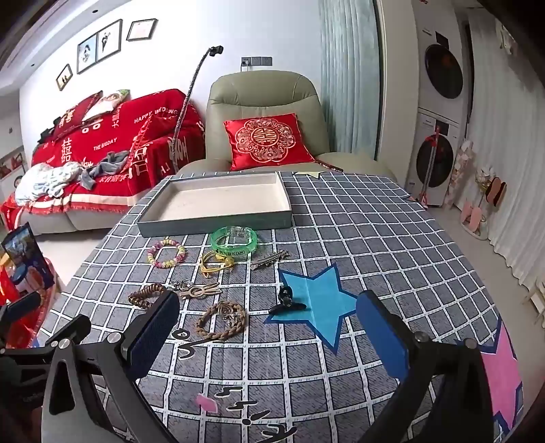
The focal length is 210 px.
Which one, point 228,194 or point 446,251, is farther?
point 228,194

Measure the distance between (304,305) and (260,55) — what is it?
1896 mm

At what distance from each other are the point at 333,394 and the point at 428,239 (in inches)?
13.78

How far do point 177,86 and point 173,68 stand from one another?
0.625 ft

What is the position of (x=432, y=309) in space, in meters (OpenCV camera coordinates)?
(0.232, 0.107, 0.210)

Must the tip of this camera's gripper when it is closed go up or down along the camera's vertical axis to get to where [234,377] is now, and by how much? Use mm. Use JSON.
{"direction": "down", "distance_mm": 106}

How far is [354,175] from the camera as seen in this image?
597 millimetres

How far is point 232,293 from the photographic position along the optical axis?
25.9cm

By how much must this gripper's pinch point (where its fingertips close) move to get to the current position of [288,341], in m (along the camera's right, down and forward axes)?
(0.022, 0.080, 0.074)

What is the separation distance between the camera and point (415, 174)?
1.348m

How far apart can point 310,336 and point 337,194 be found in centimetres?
37.1

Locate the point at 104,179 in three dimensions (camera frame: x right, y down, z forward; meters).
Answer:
(-1.020, -0.332, 0.995)

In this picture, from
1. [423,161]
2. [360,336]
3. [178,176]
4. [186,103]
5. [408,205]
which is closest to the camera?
[360,336]

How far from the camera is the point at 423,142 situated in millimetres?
1187

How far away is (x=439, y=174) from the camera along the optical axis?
4.334 ft

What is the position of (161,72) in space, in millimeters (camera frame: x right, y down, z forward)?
(-943, -1435, 1281)

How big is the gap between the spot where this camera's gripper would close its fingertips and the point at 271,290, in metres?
0.139

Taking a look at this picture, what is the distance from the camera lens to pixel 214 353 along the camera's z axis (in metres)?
0.191

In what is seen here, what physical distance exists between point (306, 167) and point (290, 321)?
2.636ft

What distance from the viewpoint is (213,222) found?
1.164 ft

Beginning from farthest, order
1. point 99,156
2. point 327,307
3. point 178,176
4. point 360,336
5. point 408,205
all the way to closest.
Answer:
point 99,156 > point 178,176 > point 408,205 > point 327,307 > point 360,336

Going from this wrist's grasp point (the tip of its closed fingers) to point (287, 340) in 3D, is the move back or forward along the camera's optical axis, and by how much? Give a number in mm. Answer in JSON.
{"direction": "forward", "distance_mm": 75}

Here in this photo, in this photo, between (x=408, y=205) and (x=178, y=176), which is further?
(x=178, y=176)

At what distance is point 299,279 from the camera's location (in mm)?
277

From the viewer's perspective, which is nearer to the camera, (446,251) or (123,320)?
(123,320)

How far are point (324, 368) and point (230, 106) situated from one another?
1.359 metres

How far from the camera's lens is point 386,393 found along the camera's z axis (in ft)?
0.451
